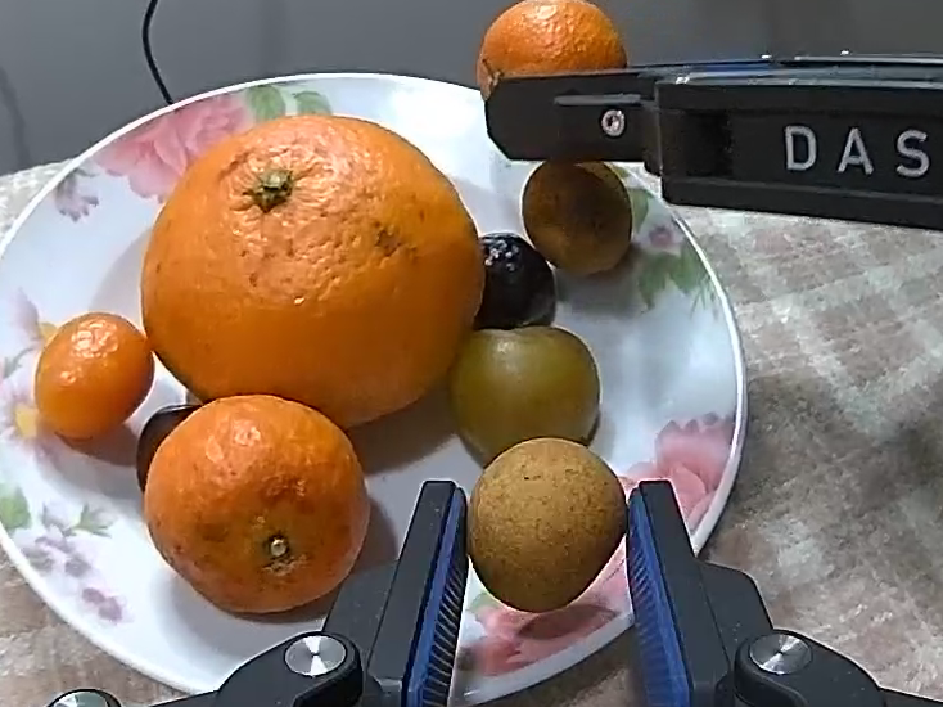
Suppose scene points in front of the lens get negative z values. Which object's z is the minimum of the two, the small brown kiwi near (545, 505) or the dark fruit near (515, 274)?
the dark fruit
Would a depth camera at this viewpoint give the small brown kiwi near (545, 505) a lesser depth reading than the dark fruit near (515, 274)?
yes
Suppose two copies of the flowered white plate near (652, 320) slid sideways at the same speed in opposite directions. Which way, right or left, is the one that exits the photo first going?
right
